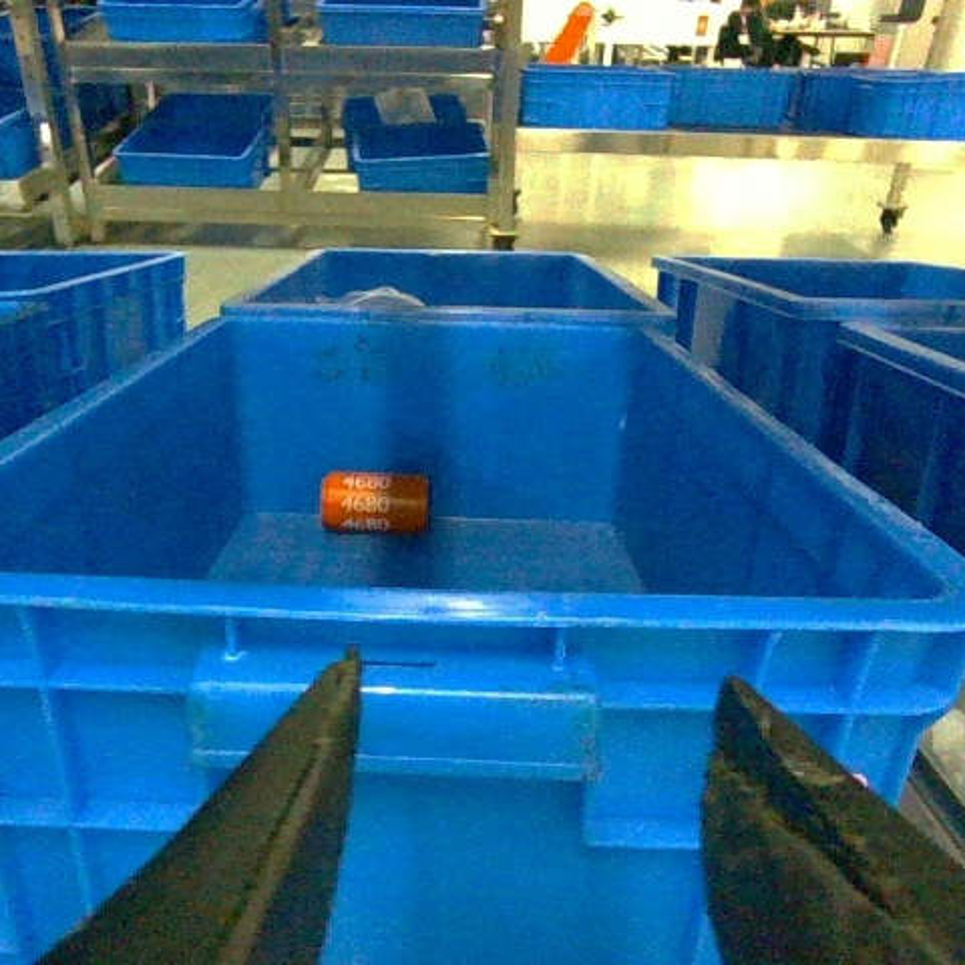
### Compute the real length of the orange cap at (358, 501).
80 millimetres

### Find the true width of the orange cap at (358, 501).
44 millimetres

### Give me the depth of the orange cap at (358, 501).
601 millimetres

